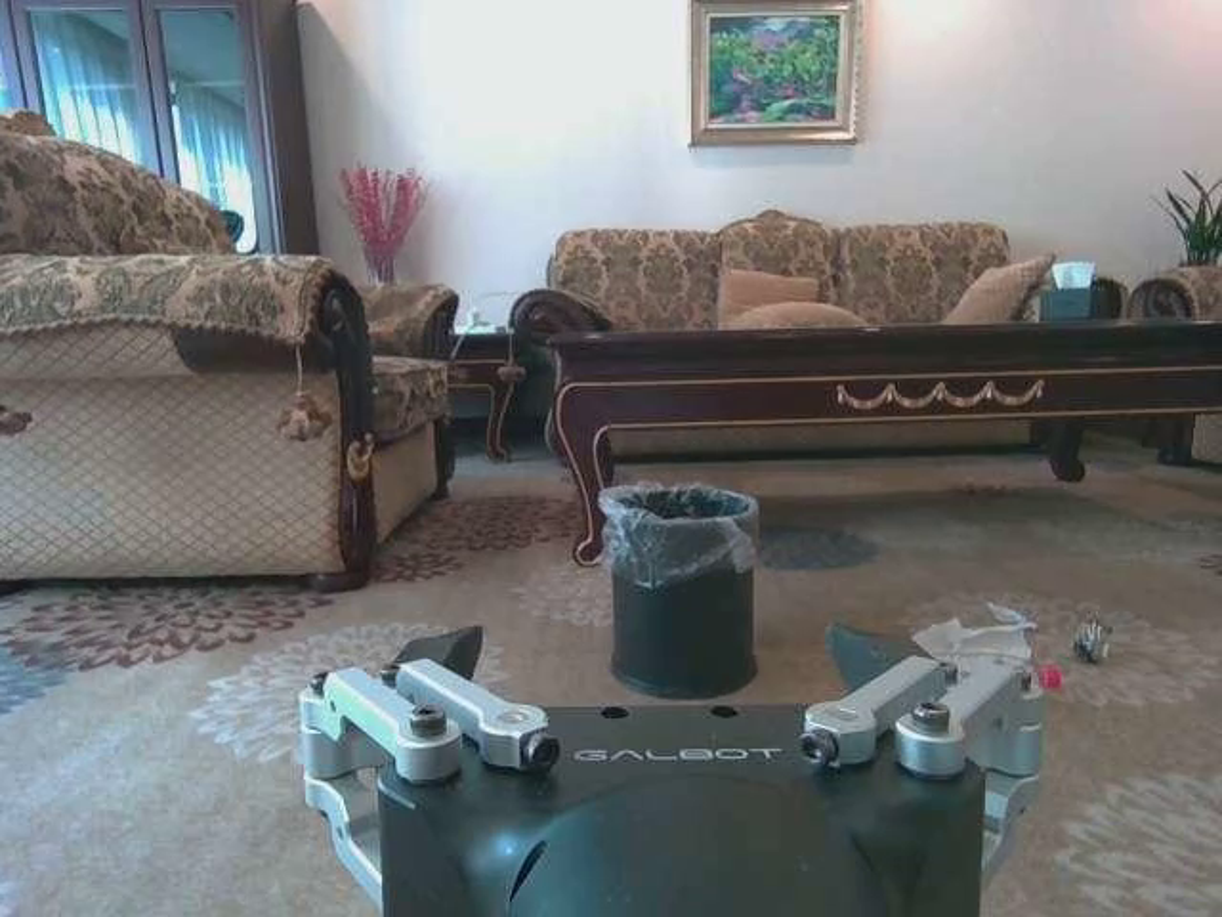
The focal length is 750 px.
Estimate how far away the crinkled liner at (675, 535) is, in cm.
108.3
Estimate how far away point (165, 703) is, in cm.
110.9
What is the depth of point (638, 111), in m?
3.573
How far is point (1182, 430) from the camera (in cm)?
249.7
